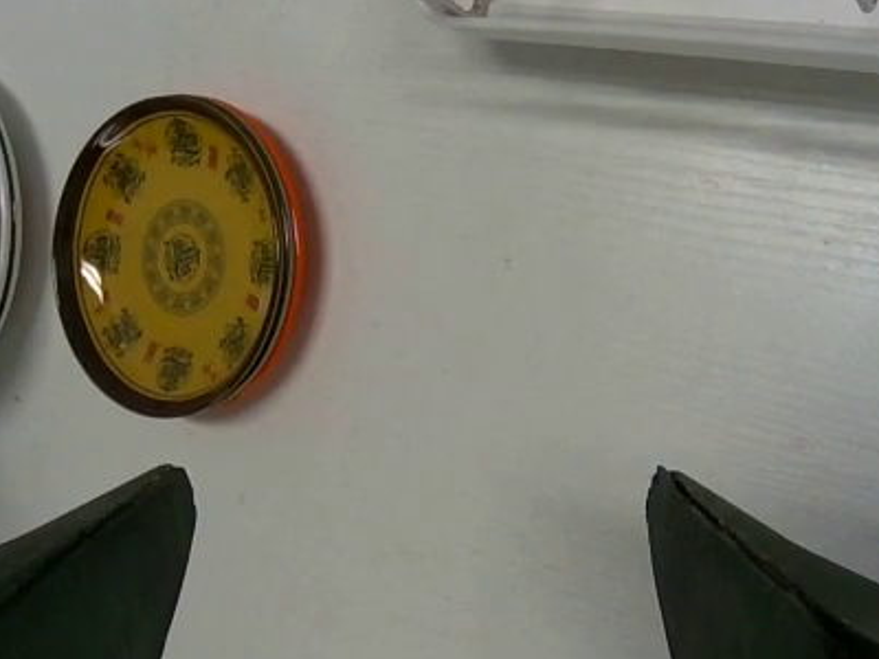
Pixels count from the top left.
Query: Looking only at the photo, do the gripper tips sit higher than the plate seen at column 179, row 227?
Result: no
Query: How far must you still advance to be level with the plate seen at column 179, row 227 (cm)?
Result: 24.5cm
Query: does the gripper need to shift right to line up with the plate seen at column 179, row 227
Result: no
